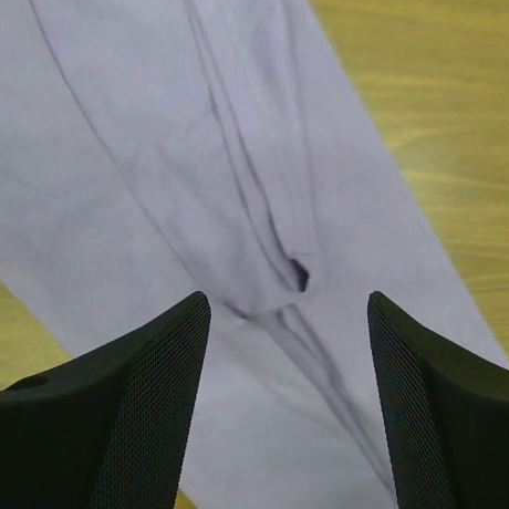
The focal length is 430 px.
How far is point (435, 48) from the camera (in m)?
0.264
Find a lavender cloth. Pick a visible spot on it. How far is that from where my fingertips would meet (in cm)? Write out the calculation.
Where the fingertips would meet: pixel (287, 296), depth ≈ 14.9 cm
Lavender cloth: pixel (162, 138), depth ≈ 23.6 cm
Forward = object depth − fingertip depth = 23.6 − 14.9 = 8.7 cm
Right of the fingertips ≈ -7.2 cm
Down from the fingertips ≈ -7.7 cm
Total distance = √(forward² + right² + down²) = √(8.7² + (-7.2)² + (-7.7)²) = 13.7 cm
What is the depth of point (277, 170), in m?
0.252
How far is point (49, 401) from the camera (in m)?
0.059
